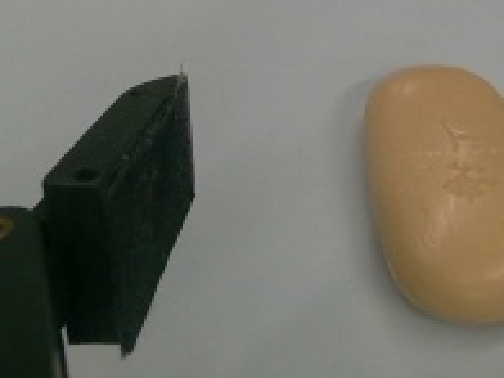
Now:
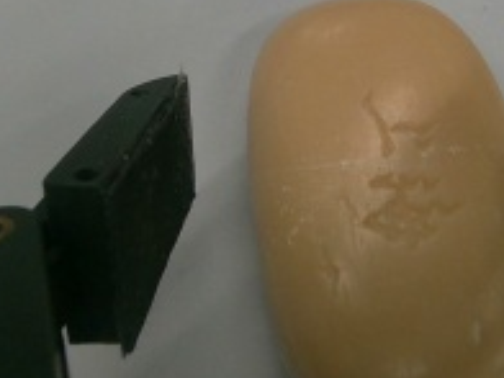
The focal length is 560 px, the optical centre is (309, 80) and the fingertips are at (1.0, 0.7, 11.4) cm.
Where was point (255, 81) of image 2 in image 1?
[369, 109]
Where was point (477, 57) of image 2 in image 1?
out of view
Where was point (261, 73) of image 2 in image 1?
[373, 104]
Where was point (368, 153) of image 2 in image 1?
[444, 149]
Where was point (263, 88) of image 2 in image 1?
[376, 112]
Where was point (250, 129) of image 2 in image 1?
[365, 136]
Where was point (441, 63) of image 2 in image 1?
[484, 102]
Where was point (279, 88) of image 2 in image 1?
[388, 111]
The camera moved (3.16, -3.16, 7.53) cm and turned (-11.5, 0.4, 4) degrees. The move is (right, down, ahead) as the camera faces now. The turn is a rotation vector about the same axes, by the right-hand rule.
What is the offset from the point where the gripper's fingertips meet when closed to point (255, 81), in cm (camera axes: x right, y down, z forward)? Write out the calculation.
Match in image 1: (369, 109)
Lens distortion: small
Without the rotation = (369, 109) rotated by (11.5, -0.4, -4) degrees = (364, -8)
Disparity in x = 364 - 255 = 109 px
Pixels from centre = 364 - 309 = 55 px
Depth = (focal length × move right - pixels from centre × move ahead) / disparity = (560 × 3.16 - 55 × 7.53) / 109 = (1769.6 - 414.15) / 109 = 1355.45 / 109 = 12.4 cm
Right of the camera = (x - centre x) × depth / focal length = (255 - 309) × 12.4 / 560 = -1.2 cm
Down from the camera = (y - centre y) × depth / focal length = (81 - 80) × 12.4 / 560 = 0.0 cm
From the fingertips = (right, down, depth) - fingertips = (-1.2, 0.0, 12.4) - (1.0, 0.7, 11.4) = (-2.2, -0.7, 1.0) cm
Between the fingers? maybe
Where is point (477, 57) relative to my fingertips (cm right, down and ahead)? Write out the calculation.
Match in image 1: out of view, so can't triangulate
Depth ≈ 12.5 cm
Right of the camera = (x - centre x) × depth / focal length = (477 - 309) × 12.5 / 560 = 3.8 cm
Down from the camera = (y - centre y) × depth / focal length = (57 - 80) × 12.5 / 560 = -0.5 cm
From the fingertips = (right, down, depth) - fingertips = (3.8, -0.5, 12.5) - (1.0, 0.7, 11.4) = (2.8, -1.2, 1.1) cm
Between the fingers? maybe
